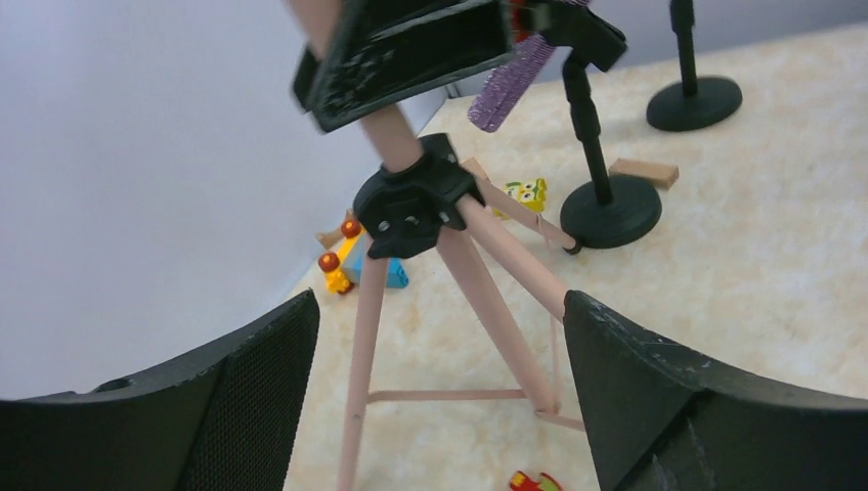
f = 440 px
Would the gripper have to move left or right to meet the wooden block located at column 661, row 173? Right, I think.
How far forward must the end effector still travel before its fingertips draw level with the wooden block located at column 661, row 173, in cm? Roughly 30.5 cm.
